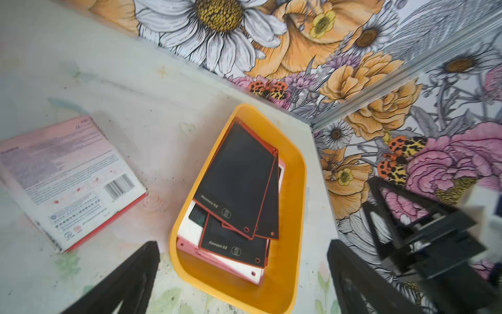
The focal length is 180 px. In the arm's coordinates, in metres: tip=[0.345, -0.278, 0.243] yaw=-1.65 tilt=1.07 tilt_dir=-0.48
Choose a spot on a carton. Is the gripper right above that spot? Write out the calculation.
Carton: at (68, 182)
Where the gripper would land: (166, 249)
Offset right in the image ≈ -0.119 m
Offset up in the image ≈ 0.066 m
Image right, in the arm's axes = (cos(yaw), sin(yaw)) = (cos(-1.65), sin(-1.65)) = (-0.079, -0.997)
Image up, in the arm's axes = (-sin(yaw), cos(yaw)) = (0.997, -0.079)
Move = offset right × image right + offset up × image up = -0.119 × (-0.079, -0.997) + 0.066 × (0.997, -0.079) = (0.075, 0.113) m
Target = tip + move = (0.345, -0.278) + (0.075, 0.113) = (0.420, -0.165) m
Distance to move = √(0.075² + 0.113²) = 0.136 m
Lined up (within 0.02 m)? 0.136 ≥ 0.02, so no
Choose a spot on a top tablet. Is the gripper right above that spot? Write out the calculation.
Top tablet: at (239, 176)
Where the gripper would land: (166, 249)
Offset right in the image ≈ 0.140 m
Offset up in the image ≈ 0.132 m
Image right, in the arm's axes = (cos(yaw), sin(yaw)) = (cos(-1.65), sin(-1.65)) = (-0.079, -0.997)
Image up, in the arm's axes = (-sin(yaw), cos(yaw)) = (0.997, -0.079)
Move = offset right × image right + offset up × image up = 0.140 × (-0.079, -0.997) + 0.132 × (0.997, -0.079) = (0.121, -0.150) m
Target = tip + move = (0.345, -0.278) + (0.121, -0.150) = (0.466, -0.428) m
Distance to move = √(0.121² + (-0.150)²) = 0.193 m
Lined up (within 0.02 m)? 0.193 ≥ 0.02, so no
